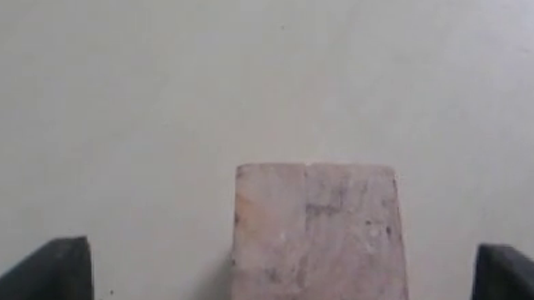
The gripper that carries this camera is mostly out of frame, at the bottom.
on the wrist cam picture how far up or down is the tan cube from where the fingers aim
Give it in cm. Answer in JSON. Count down as positive.
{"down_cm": 1.7}
What's the along-axis gap between the gripper tips and the tan cube? Give it in cm. Answer in JSON.
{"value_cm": 2.1}
State the lateral offset of the tan cube with respect to the gripper tips. Give it in cm. Answer in JSON. Count left as positive.
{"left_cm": -0.6}
